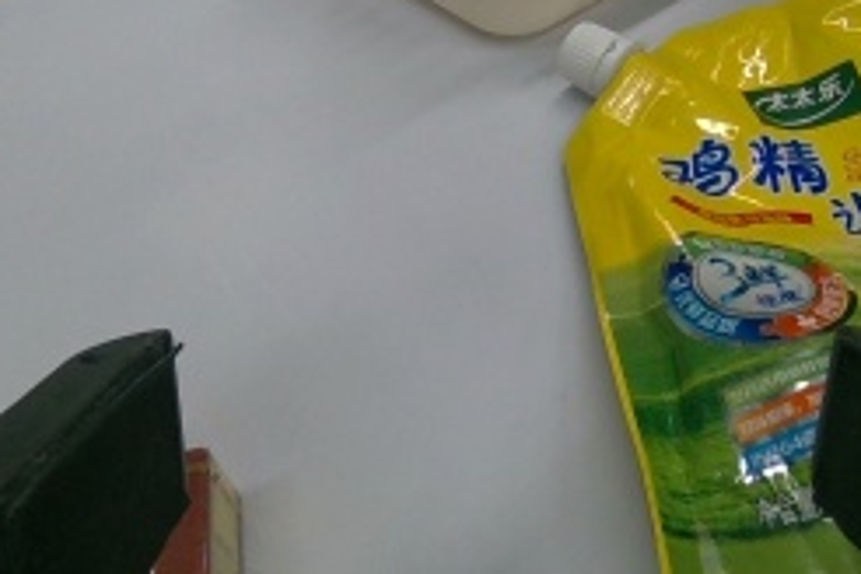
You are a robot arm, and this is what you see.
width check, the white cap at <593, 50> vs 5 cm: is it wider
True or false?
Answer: False.
